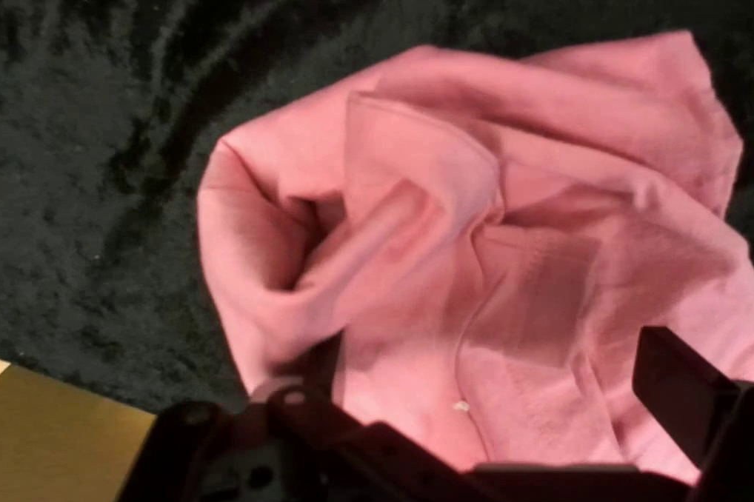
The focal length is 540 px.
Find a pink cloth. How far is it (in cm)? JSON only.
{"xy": [461, 212], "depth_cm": 14.6}
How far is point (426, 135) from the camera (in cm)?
14.0
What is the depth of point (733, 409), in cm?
11.2
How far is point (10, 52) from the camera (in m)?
0.17
